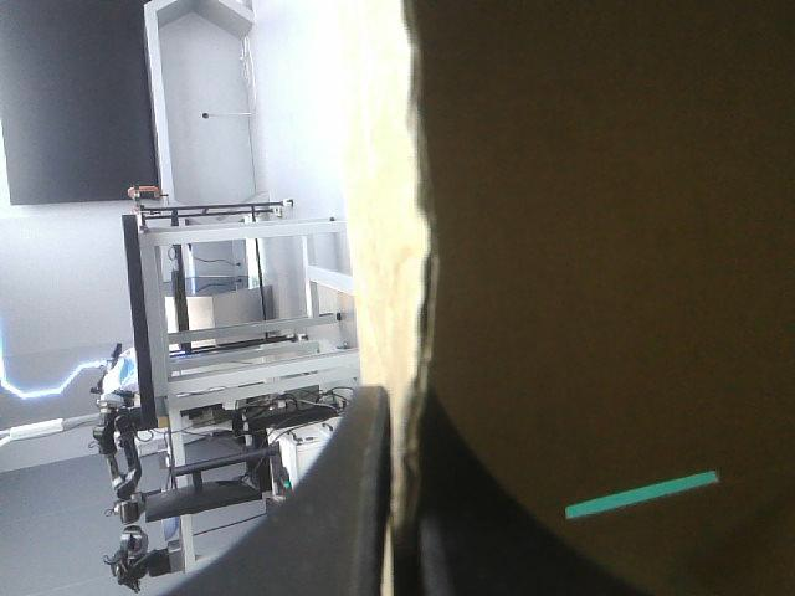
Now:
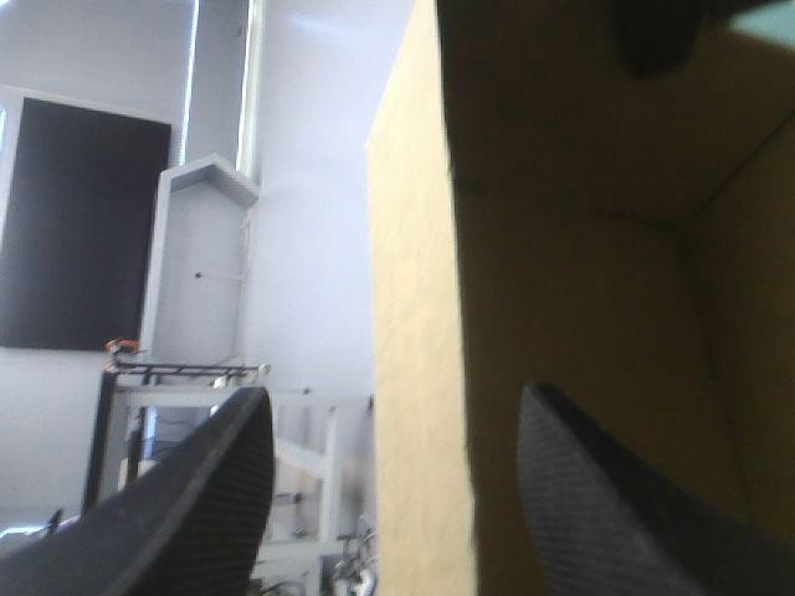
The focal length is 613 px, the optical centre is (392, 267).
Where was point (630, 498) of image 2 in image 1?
on the gripper
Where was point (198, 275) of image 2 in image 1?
[205, 114]
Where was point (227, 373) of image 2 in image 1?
[254, 209]
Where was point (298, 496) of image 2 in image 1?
[339, 314]
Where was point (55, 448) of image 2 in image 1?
[103, 296]
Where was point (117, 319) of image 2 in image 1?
[134, 167]
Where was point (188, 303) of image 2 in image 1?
[201, 145]
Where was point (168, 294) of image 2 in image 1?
[179, 138]
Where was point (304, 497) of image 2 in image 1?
[345, 315]
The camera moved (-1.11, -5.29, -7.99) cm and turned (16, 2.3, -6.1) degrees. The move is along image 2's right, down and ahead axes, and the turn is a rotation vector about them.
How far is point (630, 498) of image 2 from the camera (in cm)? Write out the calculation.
In image 1: it moves with the camera, so can't triangulate
Estimated depth ≈ 7.8 cm
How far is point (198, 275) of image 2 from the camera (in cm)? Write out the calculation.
In image 1: (205, 114)
Lens distortion: small
Corrected for the turn = (205, 114) rotated by (-16, -2.3, 6.1) degrees = (193, 267)
Shift in y = 267 - 275 = -8 px, too small to triangulate
Estimated depth ≈ 506.5 cm
